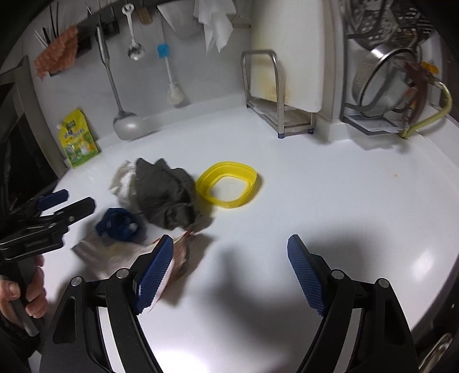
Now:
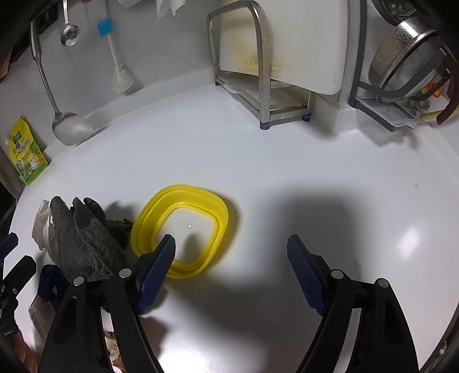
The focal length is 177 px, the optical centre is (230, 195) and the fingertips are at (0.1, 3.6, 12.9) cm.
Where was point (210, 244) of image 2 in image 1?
[244, 193]
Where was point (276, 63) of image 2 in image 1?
[287, 94]
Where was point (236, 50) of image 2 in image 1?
[263, 82]
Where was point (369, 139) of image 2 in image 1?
[358, 146]
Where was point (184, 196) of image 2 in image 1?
[229, 169]
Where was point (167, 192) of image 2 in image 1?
[219, 165]
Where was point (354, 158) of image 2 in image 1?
[341, 157]
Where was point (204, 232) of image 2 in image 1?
[241, 187]
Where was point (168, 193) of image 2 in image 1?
[219, 166]
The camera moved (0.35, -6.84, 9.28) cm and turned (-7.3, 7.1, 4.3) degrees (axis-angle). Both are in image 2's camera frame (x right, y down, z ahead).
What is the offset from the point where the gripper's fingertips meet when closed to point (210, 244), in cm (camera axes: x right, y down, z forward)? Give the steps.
In image 1: (244, 193)
Lens distortion: small
With the camera's turn undone = (244, 193) rotated by (7.3, -7.1, -4.3) degrees = (221, 170)
Shift in y = 170 - 244 = -74 px
Pixels from centre = 170 - 195 = -25 px
Depth = (focal length * move down - pixels from centre * move ahead) / shift = (177 * (-6.84) - (-25) * 9.28) / (-74) = (-1210.68 - (-232)) / (-74) = -978.68 / (-74) = 13.2 cm
Right of the camera = (x - centre x) * depth / focal length = (210 - 230) * 13.2 / 177 = -1.5 cm
Down from the camera = (y - centre y) * depth / focal length = (244 - 195) * 13.2 / 177 = 3.7 cm
Offset = (right, down, depth) - fingertips = (-1.5, 3.7, 13.2) - (0.1, 3.6, 12.9) = (-1.6, 0.1, 0.3) cm
Between the fingers? yes
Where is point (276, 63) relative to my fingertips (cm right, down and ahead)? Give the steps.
In image 1: (287, 94)
Lens distortion: too large to triangulate
Depth ~ 13.7 cm
Right of the camera ~ 4.7 cm
Down from the camera ~ -13.3 cm
Offset = (right, down, depth) - fingertips = (4.7, -13.3, 13.7) - (0.1, 3.6, 12.9) = (4.6, -16.9, 0.8) cm
Between the fingers? no
